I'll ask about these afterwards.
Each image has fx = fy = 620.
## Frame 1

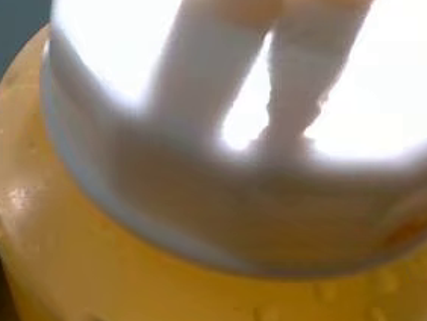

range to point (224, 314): 2 inches
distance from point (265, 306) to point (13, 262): 1 inch
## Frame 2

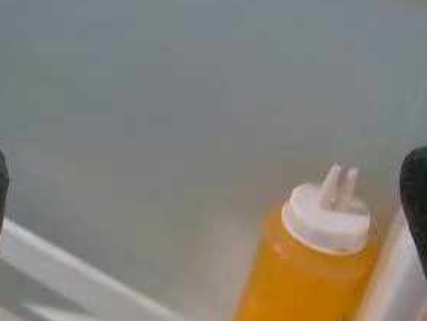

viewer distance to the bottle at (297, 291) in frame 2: 11 inches
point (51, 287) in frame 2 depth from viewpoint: 12 inches
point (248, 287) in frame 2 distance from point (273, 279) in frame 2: 1 inch
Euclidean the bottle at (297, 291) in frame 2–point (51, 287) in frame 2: 5 inches
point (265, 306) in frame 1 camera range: 2 inches
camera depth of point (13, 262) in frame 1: 2 inches
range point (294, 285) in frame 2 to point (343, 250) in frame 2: 1 inch
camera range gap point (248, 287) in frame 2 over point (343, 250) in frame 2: 2 inches
